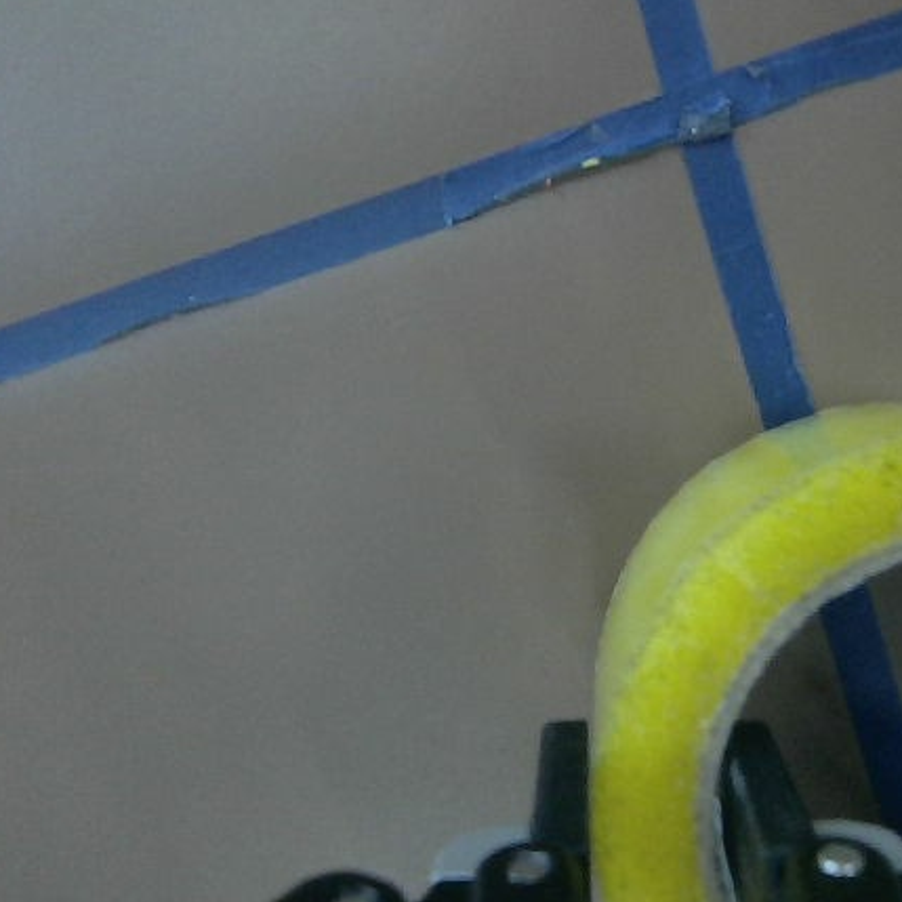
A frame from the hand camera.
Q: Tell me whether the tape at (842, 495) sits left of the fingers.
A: Nope
